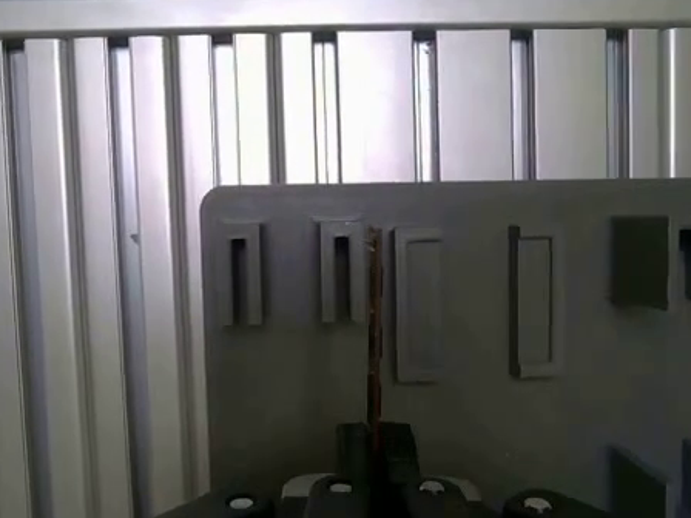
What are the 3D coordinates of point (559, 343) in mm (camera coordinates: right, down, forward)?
(81, 32, 235)

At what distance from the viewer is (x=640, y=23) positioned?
24.8 cm

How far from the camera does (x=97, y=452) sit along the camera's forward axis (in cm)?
23.7

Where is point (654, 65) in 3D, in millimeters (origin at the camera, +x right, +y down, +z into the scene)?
(125, -78, 249)

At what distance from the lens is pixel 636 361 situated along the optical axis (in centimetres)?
24.8

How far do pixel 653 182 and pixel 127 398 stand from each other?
225 millimetres

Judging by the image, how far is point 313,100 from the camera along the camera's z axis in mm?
238

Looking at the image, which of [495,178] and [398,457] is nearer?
[398,457]

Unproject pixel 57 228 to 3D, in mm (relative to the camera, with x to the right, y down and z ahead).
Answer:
(-111, -12, 231)

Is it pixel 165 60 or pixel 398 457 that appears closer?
pixel 398 457

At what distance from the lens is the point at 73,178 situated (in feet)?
0.76

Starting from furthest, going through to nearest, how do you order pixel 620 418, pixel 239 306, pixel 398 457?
1. pixel 620 418
2. pixel 239 306
3. pixel 398 457

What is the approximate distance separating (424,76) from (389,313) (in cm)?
9.5

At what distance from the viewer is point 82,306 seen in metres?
0.23

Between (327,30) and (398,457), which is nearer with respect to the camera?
(398,457)

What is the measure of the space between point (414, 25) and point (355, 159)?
2.26 inches

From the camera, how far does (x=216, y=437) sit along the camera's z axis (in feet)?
0.77

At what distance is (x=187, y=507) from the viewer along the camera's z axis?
10.3 centimetres

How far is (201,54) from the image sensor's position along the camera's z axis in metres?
0.23

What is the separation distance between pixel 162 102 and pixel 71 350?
10.3 cm

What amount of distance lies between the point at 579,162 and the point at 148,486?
8.51 inches

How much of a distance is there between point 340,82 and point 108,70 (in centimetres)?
8.9

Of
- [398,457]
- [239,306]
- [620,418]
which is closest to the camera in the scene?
[398,457]
